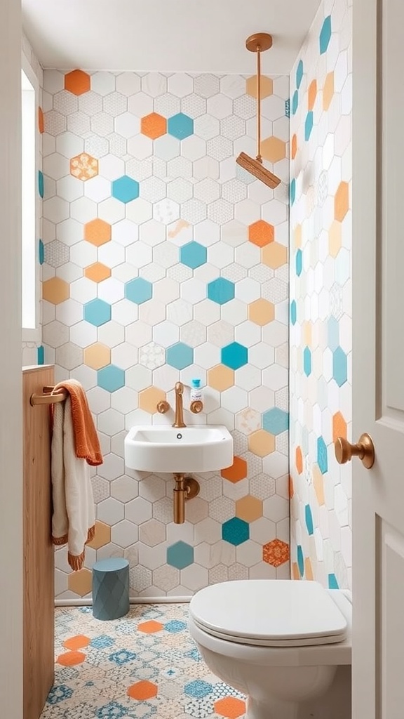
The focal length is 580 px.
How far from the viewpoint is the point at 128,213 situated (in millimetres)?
2715

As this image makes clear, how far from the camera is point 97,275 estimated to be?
8.92ft

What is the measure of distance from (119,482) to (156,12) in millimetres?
1995

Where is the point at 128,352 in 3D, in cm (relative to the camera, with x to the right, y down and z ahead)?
(-35, -3, 273)

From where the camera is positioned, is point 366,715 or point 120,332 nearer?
point 366,715

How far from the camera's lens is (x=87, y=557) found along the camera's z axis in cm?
271

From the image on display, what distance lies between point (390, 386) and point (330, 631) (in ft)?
2.76

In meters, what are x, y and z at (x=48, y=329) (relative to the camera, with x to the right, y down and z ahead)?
(-0.72, -0.14, 2.71)

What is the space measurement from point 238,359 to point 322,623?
1.43 m

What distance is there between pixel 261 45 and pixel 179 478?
189 centimetres

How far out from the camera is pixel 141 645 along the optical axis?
7.55ft

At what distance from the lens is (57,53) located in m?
2.54

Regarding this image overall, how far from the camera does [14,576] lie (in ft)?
2.14

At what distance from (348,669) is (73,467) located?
0.99 metres

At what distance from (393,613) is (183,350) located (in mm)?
1923

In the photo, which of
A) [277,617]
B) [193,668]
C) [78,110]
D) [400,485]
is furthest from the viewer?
[78,110]

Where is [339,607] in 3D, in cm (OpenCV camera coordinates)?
(39, 70, 163)

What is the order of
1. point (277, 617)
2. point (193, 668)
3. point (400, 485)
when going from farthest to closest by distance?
1. point (193, 668)
2. point (277, 617)
3. point (400, 485)

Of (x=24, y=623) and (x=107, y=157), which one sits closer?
(x=24, y=623)

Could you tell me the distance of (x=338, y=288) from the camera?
75.8 inches

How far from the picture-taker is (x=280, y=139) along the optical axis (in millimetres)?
2719

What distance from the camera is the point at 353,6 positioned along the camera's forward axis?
112 cm
